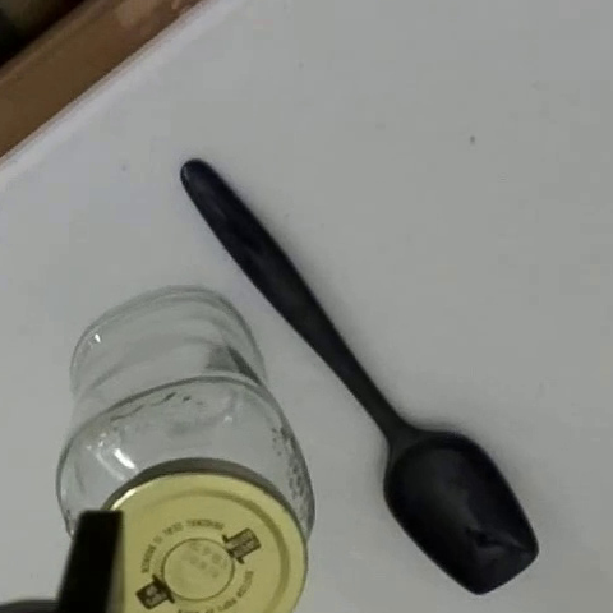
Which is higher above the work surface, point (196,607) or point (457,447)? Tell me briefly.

The one that's higher is point (196,607).

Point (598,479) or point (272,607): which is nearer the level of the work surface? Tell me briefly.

Of point (598,479) and point (272,607), point (598,479) is lower.

